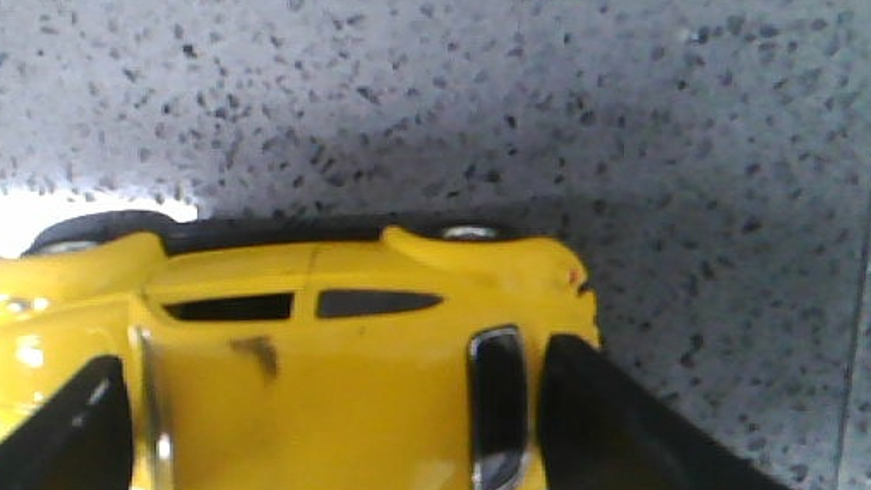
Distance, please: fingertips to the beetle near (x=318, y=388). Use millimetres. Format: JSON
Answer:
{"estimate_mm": 6}
